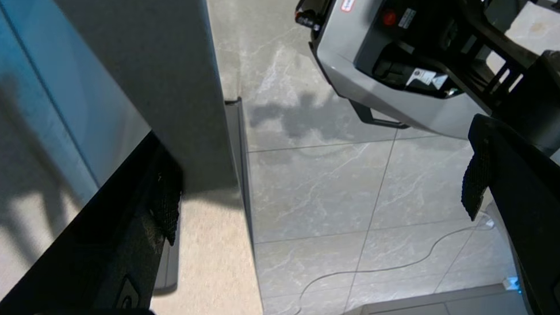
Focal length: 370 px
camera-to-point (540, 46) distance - 110 cm
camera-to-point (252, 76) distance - 112 cm
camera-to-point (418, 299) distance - 242 cm
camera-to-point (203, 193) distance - 12 cm
